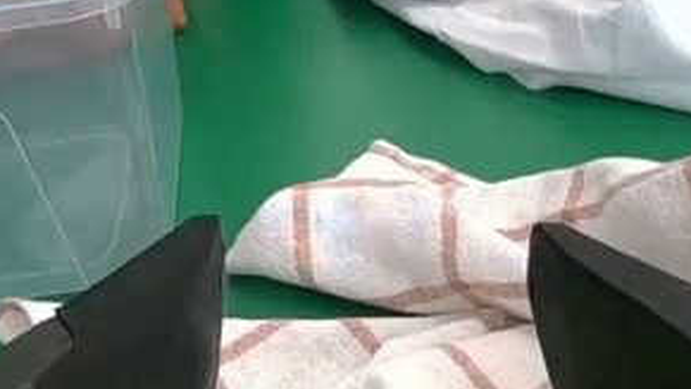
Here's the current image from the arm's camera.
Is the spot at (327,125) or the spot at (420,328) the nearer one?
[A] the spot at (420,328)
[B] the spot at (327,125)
[A]
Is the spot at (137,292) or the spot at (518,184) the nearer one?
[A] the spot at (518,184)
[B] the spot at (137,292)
[B]
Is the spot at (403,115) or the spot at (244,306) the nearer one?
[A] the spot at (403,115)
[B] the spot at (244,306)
[B]
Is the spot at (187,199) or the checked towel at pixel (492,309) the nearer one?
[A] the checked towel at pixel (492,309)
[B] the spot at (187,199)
[A]
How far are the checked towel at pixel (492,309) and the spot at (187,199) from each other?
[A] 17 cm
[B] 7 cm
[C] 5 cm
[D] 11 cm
[A]
